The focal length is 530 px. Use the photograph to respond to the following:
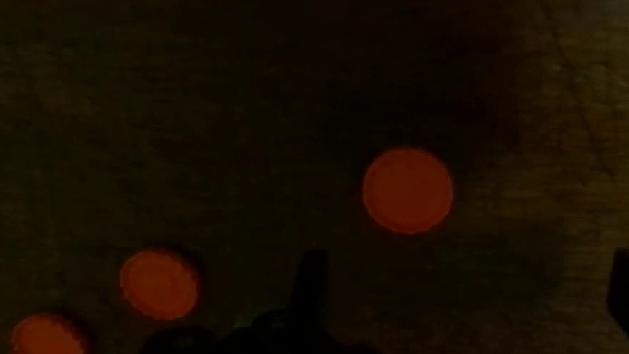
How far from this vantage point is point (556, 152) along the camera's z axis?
16.9 cm

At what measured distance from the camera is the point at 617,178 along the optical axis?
168 millimetres

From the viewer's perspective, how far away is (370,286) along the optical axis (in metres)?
0.20

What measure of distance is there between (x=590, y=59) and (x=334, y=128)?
85mm

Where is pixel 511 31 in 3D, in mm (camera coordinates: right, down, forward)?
(60, -45, 158)

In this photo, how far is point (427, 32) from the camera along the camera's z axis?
0.537 feet

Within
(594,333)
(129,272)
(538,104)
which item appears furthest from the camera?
(129,272)

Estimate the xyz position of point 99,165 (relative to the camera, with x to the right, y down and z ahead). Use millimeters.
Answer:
(-80, -4, 208)

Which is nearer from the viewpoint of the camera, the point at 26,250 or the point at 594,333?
the point at 594,333

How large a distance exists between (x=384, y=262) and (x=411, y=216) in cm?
2.6

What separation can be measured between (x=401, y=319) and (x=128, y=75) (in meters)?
0.14

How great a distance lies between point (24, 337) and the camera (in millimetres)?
244

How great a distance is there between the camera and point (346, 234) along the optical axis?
0.20m

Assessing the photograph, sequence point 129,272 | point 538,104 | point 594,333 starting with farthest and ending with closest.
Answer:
1. point 129,272
2. point 594,333
3. point 538,104

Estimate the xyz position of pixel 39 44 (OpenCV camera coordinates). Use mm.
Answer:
(-93, -45, 194)

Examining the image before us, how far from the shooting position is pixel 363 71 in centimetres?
17.3

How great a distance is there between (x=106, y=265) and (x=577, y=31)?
7.77 inches

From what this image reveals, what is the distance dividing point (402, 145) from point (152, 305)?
123mm

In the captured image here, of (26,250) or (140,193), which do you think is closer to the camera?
(140,193)

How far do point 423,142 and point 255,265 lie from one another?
0.08 m

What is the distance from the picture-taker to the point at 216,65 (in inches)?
7.20

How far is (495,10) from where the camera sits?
0.16 m
